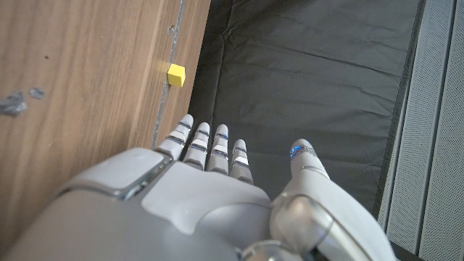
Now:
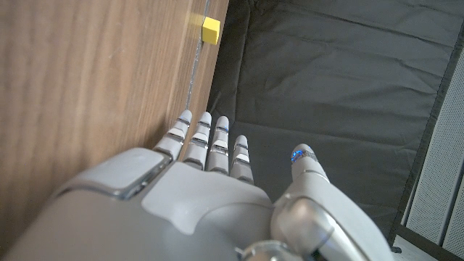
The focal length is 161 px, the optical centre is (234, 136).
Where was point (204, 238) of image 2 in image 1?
on the gripper
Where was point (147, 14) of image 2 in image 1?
[92, 94]
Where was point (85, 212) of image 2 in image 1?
on the gripper
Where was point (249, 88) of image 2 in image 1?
[225, 115]
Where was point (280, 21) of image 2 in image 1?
[251, 54]
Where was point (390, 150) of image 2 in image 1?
[358, 168]
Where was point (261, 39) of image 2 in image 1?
[234, 70]
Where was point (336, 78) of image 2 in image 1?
[305, 104]
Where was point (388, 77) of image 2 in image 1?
[350, 102]
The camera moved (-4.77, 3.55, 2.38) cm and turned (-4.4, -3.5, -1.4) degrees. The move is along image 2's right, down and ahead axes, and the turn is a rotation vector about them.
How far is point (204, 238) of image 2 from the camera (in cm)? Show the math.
Same point in image 1: it moves with the camera, so can't triangulate
Depth by eye ≈ 5.4 cm
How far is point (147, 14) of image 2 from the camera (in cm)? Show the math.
Same point in image 1: (92, 94)
Lens distortion: small, but non-square pixels can throw off triangulation
Depth by eye ≈ 11.6 cm
